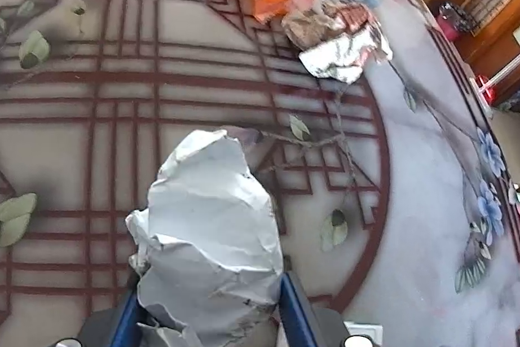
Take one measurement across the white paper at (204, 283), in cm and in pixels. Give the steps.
Actual span ≈ 4.6 cm
Endpoints: (137, 292), (282, 273)
Span in the image = √((282 - 137)² + (292 - 273)²) = 146 px
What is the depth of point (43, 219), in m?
0.188
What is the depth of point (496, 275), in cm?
26.2
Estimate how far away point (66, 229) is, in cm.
19.0
